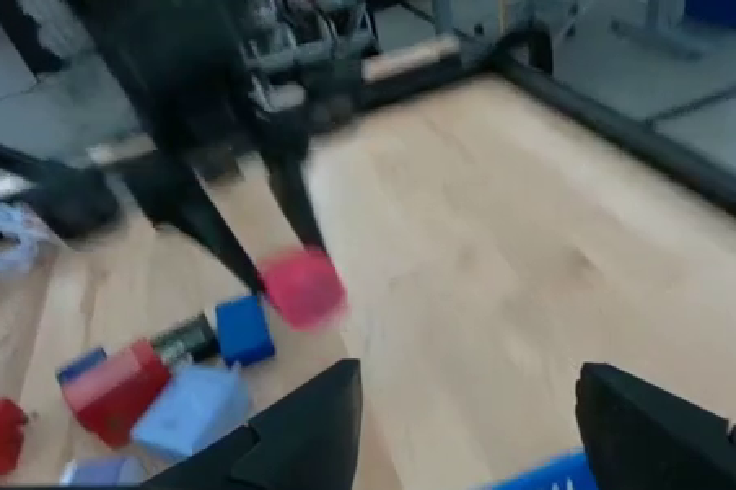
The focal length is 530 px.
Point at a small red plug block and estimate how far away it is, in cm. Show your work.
Location: (300, 275)
Opposite edges: (286, 254), (321, 324)
Size in the image = sqrt((321 - 286)^2 + (324 - 254)^2) = 78 px
Real size: about 3.9 cm
Depth = focal length * real size / size in the image = 530 * 3.9 / 78 = 26.5 cm
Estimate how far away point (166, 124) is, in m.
0.259
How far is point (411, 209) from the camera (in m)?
0.476
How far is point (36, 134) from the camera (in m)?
2.823
